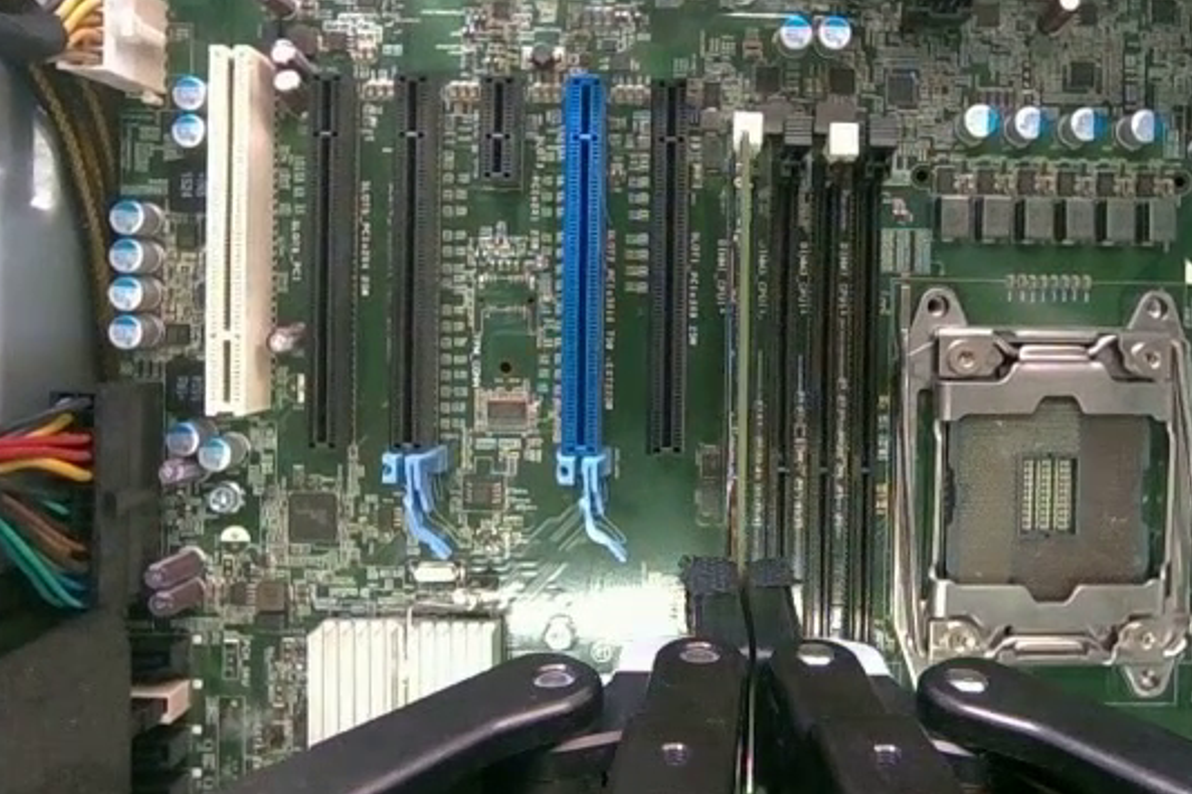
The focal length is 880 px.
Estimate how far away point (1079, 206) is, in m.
0.218
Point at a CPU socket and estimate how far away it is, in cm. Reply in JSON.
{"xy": [1049, 526], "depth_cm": 22.0}
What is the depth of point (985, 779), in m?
0.095
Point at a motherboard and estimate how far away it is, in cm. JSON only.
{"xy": [598, 256], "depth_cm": 21.4}
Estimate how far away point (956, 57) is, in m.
0.222
